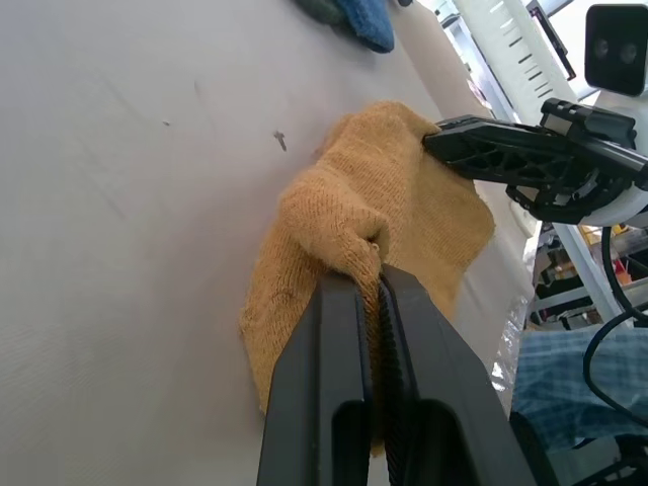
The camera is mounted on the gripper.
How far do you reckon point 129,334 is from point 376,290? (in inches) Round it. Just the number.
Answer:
2
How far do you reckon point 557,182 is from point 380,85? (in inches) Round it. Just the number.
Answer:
6
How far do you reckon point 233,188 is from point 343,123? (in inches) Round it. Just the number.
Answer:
3
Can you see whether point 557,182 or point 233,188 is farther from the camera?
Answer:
point 557,182
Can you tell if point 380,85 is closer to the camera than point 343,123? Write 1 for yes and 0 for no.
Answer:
0
